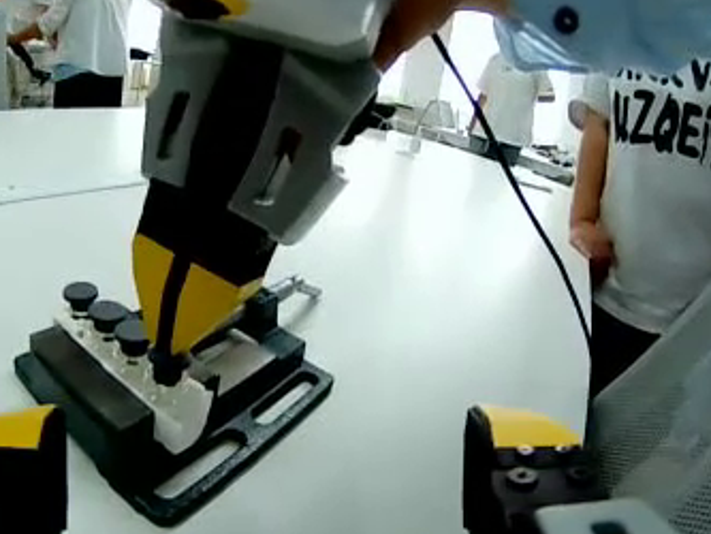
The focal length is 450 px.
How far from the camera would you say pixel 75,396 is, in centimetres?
Approx. 16.5 cm
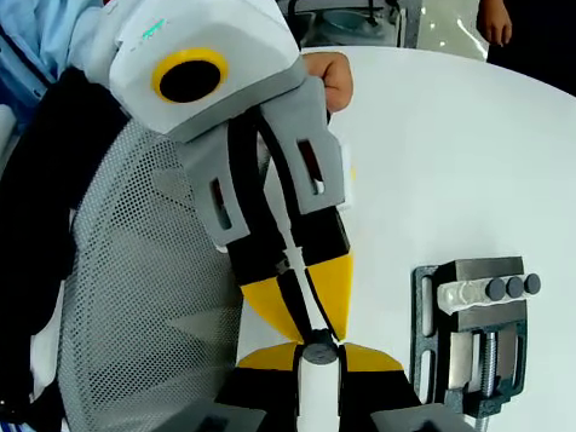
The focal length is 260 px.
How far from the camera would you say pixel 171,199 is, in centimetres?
Approx. 25.3 cm
